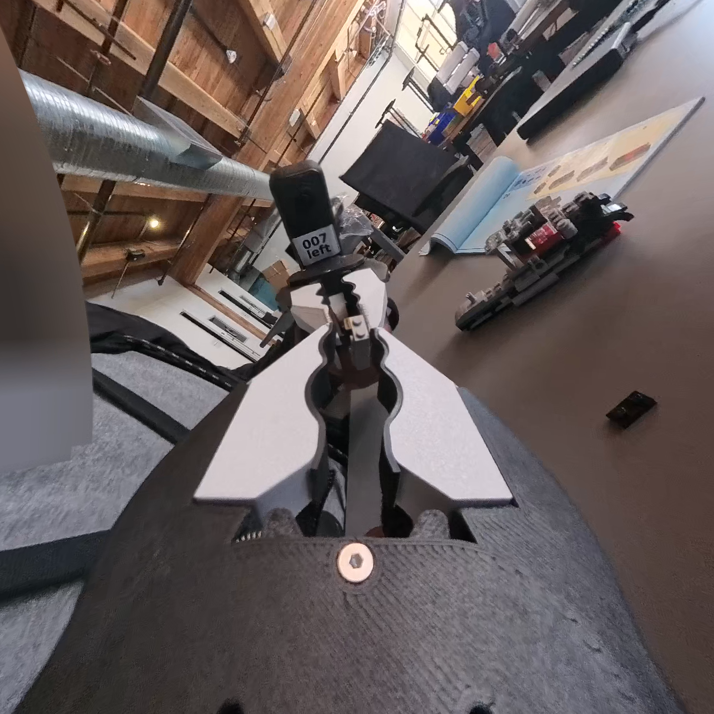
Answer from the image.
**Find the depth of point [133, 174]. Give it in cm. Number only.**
240.5

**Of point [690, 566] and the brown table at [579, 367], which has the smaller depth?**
point [690, 566]

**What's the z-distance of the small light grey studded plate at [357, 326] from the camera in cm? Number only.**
16.0

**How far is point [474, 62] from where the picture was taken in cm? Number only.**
141.1

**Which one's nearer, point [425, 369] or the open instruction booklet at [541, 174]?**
point [425, 369]

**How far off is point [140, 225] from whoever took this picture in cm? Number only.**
466.6

